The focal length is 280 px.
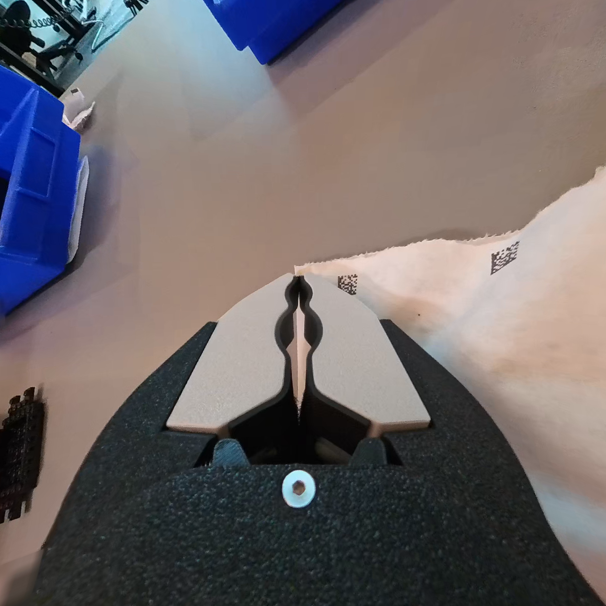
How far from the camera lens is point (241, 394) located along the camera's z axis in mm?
72

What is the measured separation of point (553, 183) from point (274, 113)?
17.2 centimetres

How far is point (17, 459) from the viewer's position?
9.00 inches

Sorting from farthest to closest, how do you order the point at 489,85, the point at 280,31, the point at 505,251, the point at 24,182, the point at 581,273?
the point at 24,182 > the point at 280,31 > the point at 489,85 > the point at 505,251 > the point at 581,273

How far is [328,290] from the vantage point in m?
0.11

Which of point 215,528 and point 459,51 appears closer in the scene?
point 215,528

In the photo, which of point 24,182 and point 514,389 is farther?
point 24,182

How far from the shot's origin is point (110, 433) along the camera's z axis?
0.06 meters

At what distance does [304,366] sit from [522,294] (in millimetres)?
95

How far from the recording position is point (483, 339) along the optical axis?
0.10 m

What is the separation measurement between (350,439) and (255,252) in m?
0.13

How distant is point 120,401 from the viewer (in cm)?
19.7

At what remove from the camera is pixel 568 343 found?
8.7cm

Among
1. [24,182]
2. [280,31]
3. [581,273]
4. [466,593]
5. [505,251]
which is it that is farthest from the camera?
[24,182]

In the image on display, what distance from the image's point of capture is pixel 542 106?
0.394 ft

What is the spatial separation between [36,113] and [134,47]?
0.17 m

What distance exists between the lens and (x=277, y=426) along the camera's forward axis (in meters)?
0.07

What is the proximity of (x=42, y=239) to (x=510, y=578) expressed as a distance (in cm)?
34.6

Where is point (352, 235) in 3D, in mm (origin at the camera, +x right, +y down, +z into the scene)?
(27, -36, 147)

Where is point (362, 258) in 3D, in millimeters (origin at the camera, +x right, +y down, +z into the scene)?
(29, -22, 137)

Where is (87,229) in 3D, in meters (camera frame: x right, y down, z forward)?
(-0.224, -0.077, 0.285)

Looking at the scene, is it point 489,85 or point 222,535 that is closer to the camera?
point 222,535

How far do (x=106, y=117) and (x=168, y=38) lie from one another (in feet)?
0.39
